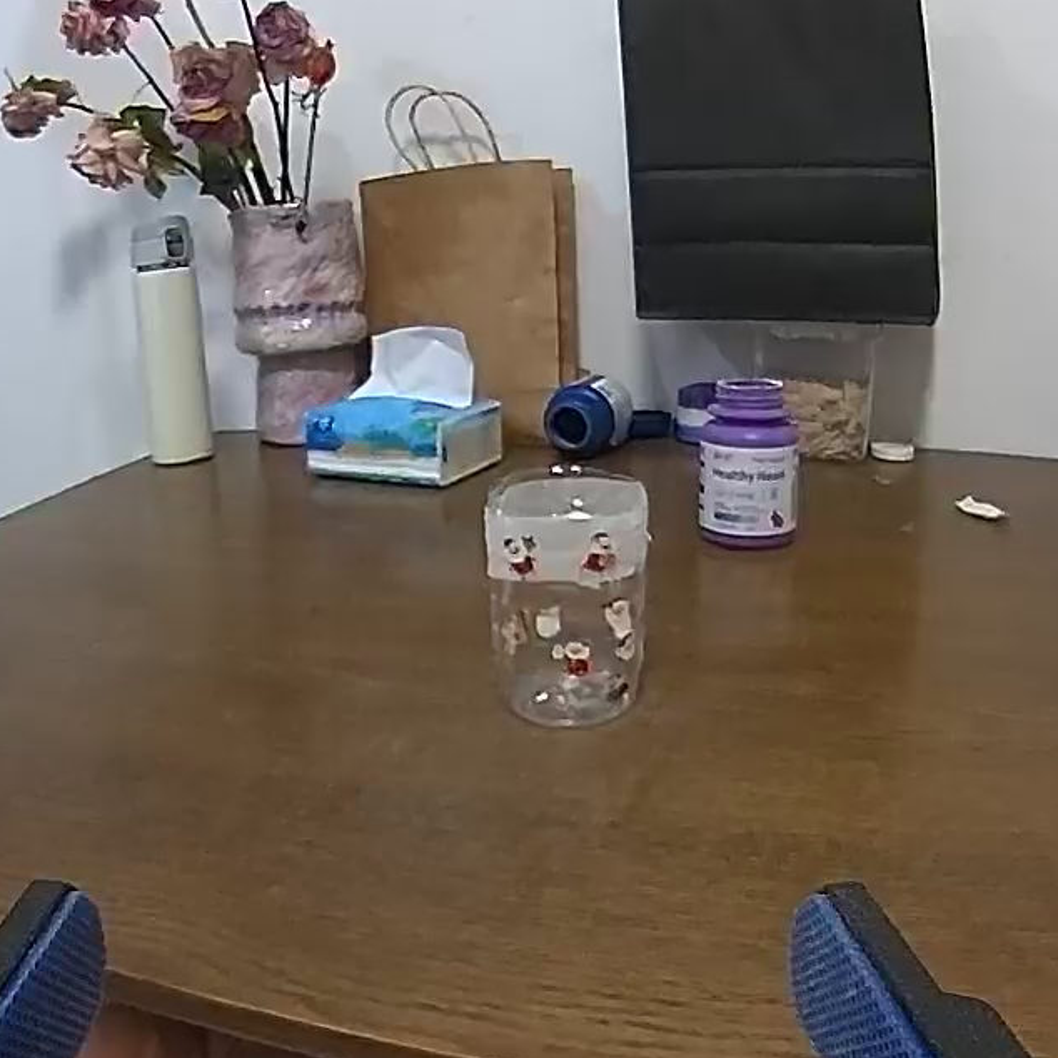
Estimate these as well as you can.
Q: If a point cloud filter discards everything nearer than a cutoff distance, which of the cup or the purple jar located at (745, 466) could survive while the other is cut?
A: the purple jar
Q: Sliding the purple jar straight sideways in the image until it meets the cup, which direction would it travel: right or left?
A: left
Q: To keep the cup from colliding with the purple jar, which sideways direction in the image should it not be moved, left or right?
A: right
